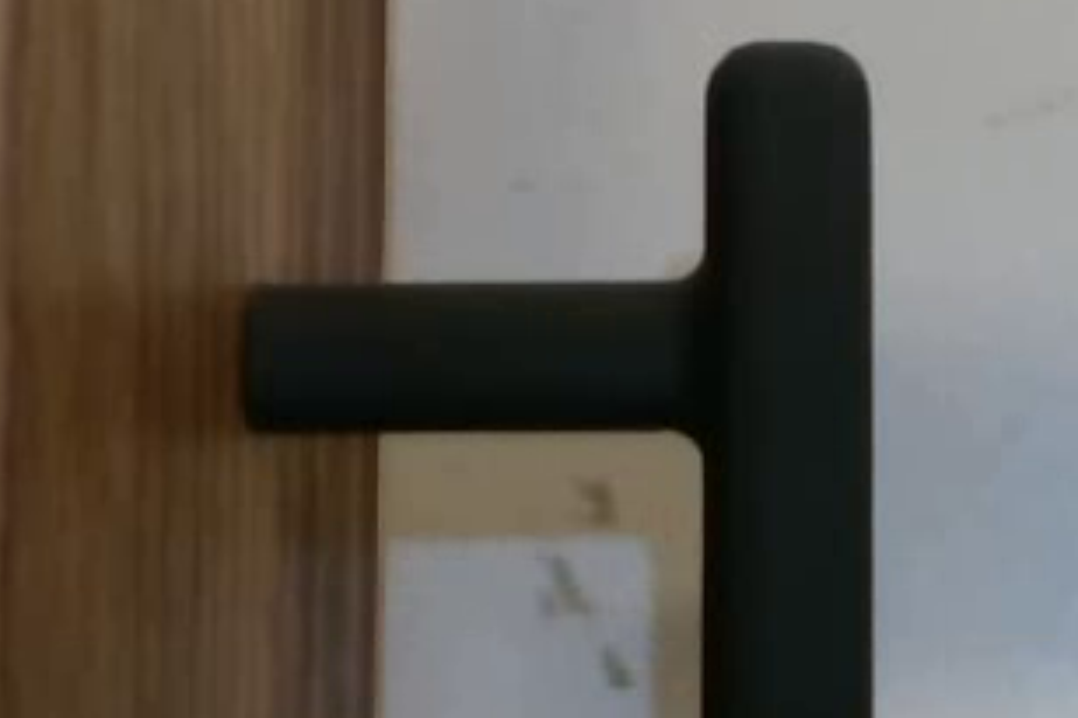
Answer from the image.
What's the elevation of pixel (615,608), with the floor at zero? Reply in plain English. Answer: Relative to the floor, the height of pixel (615,608) is 0.0 centimetres.
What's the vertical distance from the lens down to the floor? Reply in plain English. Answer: The camera is 25.3 centimetres above the floor.
